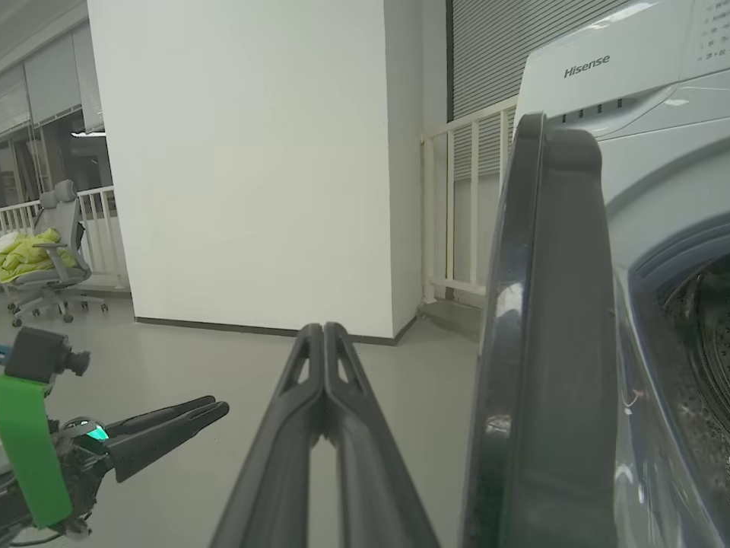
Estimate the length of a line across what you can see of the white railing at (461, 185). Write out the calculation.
Real size: about 74.5 cm
Endpoints: (449, 288), (470, 114)
Size in the image = sqrt((470 - 449)^2 + (288 - 114)^2) = 175 px
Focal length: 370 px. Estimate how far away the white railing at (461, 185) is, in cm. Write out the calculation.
Distance = focal length * real size / size in the image = 370 * 74.5 / 175 = 157.5 cm
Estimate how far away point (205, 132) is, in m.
1.69
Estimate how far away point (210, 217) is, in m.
1.80
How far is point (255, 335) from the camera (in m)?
1.87
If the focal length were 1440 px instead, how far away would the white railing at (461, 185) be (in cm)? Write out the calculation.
Distance = focal length * real size / size in the image = 1440 * 74.5 / 175 = 613.0 cm
